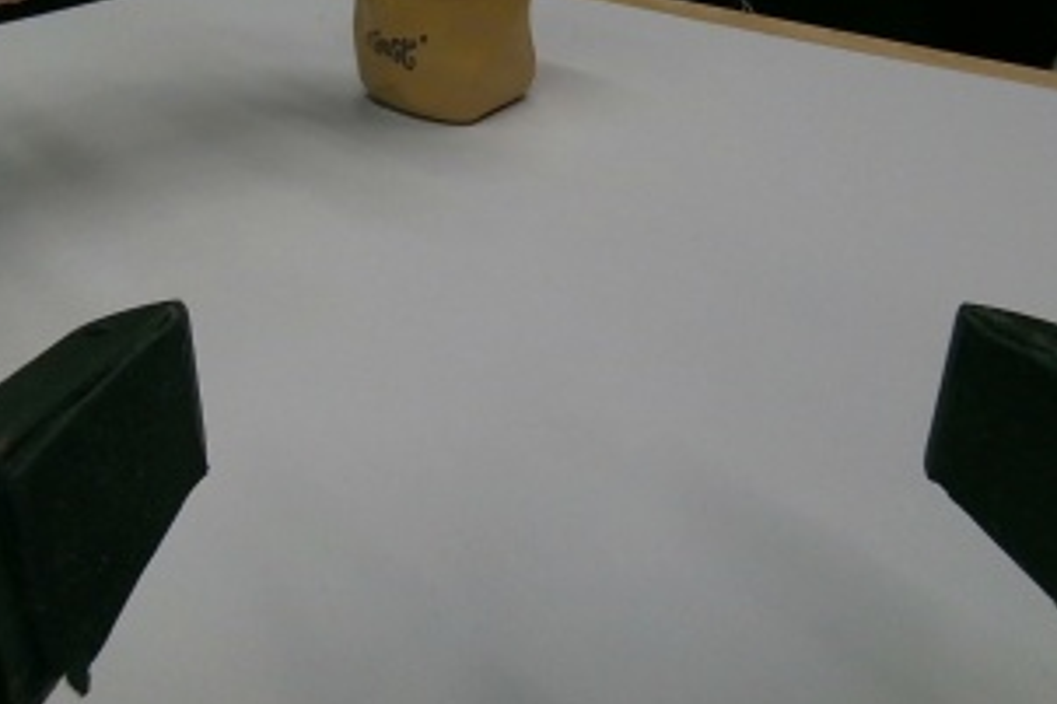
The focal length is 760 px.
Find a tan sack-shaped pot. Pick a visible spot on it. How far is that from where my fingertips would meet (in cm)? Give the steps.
Where the fingertips would meet: pixel (555, 341), depth ~ 11.2 cm
Tan sack-shaped pot: pixel (442, 33), depth ~ 31.7 cm
Ahead = object depth - fingertip depth = 31.7 - 11.2 = 20.5 cm
Right of the fingertips ~ -3.1 cm
Down from the fingertips ~ -11.7 cm
Total distance = sqrt(ahead**2 + right**2 + down**2) = sqrt(20.5**2 + (-3.1)**2 + (-11.7)**2) = 23.8 cm
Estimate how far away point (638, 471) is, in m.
0.179
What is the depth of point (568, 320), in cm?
22.6
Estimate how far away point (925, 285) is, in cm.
23.5
